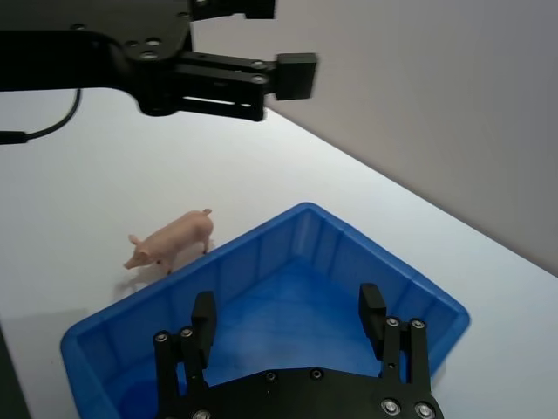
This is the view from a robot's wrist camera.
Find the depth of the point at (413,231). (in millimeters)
439 mm

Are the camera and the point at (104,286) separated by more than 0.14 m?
yes

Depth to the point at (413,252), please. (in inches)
16.2 in

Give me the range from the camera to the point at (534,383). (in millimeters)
300 mm

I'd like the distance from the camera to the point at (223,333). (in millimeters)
298 mm

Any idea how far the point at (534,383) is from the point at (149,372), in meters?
0.329 m

